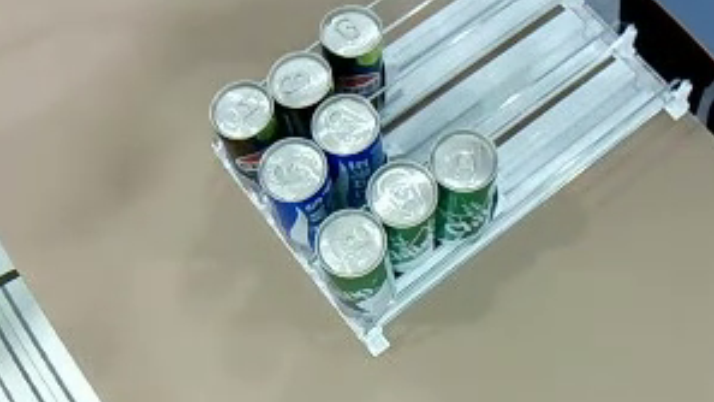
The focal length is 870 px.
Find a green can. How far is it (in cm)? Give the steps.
Pixel: (352, 241)
Endpoints: (321, 266), (385, 257)
Size in pixels = √((385 − 321)² + (266 − 257)²) = 65 px
Physical size ≈ 4.6 cm
Depth = focal length × physical size / size in pixels = 870 × 4.6 / 65 = 61.6 cm
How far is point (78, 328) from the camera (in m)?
0.743
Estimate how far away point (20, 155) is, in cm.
79.6
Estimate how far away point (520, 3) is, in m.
0.835
